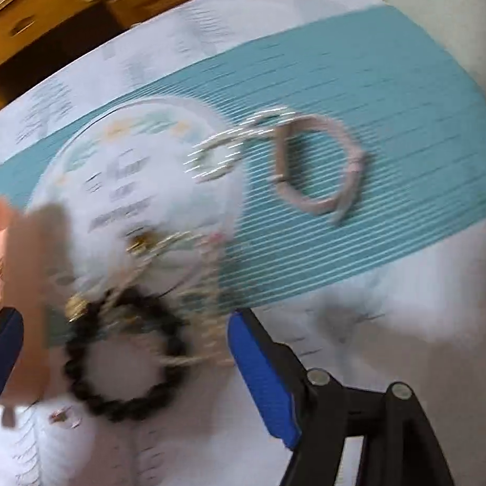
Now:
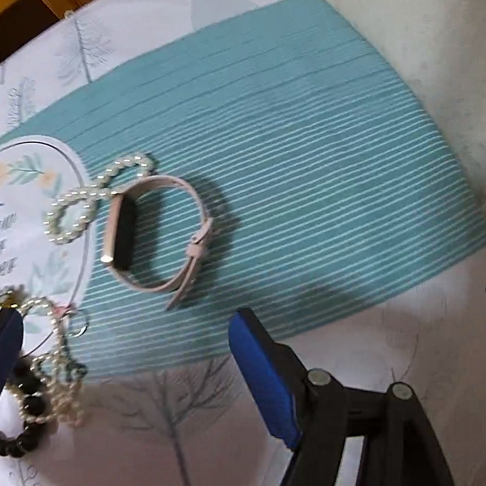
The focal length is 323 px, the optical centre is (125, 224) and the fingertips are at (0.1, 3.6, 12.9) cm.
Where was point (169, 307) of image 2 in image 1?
[331, 226]
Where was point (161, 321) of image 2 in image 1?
[324, 239]
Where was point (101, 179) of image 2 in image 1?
[245, 125]
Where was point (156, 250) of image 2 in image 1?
[310, 180]
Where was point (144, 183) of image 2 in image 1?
[297, 123]
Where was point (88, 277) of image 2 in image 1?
[242, 207]
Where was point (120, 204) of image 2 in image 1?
[283, 133]
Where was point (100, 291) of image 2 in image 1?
[256, 218]
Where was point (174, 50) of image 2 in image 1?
[290, 36]
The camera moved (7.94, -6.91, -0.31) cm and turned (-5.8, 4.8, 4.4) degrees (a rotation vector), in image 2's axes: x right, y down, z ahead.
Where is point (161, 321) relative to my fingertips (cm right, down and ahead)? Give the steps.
Same point in image 1: (324, 239)
Lens distortion: significant, but it mostly cancels in the depth
Corrected for the turn = (324, 239) rotated by (5.8, -4.8, -4.4) degrees = (288, 193)
Shift in y = 193 - 321 = -128 px
Pixels from centre = 193 - 224 = -31 px
Depth = (focal length × move down - pixels from centre × move ahead) / shift = (323 × (-6.91) - (-31) × (-0.31)) / (-128) = (-2231.93 - 9.61) / (-128) = -2241.54 / (-128) = 17.5 cm
Right of the camera ≈ 2.0 cm
Down from the camera ≈ 5.4 cm
Offset = (right, down, depth) - fingertips = (2.0, 5.4, 17.5) - (0.1, 3.6, 12.9) = (1.9, 1.8, 4.6) cm
Is that point where the fingertips would close? no
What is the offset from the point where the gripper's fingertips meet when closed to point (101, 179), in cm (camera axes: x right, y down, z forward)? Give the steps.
Same point in image 1: (245, 125)
Lens distortion: too large to triangulate
Estimated depth ≈ 21.2 cm
Right of the camera = (x - centre x) × depth / focal length = (101 - 125) × 21.2 / 323 = -1.6 cm
Down from the camera = (y - centre y) × depth / focal length = (179 - 224) × 21.2 / 323 = -3.0 cm
Offset = (right, down, depth) - fingertips = (-1.6, -3.0, 21.2) - (0.1, 3.6, 12.9) = (-1.7, -6.6, 8.3) cm
Is that point where the fingertips would close? no
